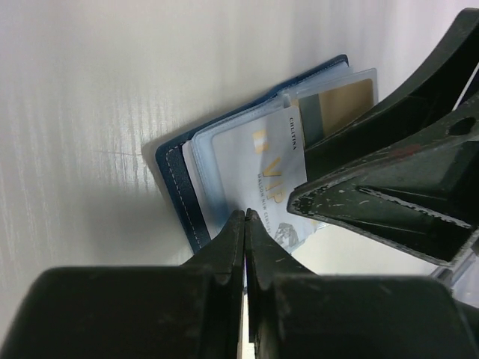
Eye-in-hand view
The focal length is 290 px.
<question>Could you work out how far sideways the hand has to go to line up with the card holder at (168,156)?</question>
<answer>Something like 1.3 inches left.</answer>
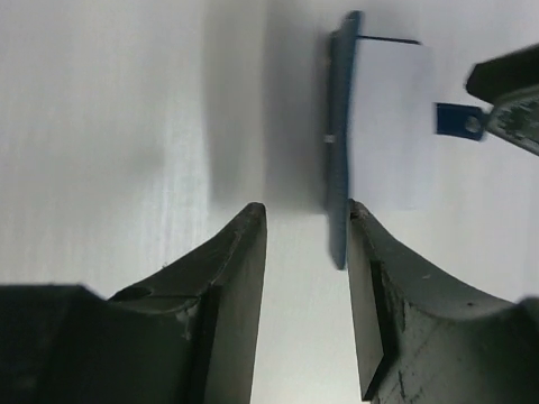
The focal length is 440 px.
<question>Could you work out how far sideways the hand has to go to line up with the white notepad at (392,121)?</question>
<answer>Something like 2.2 inches right.</answer>
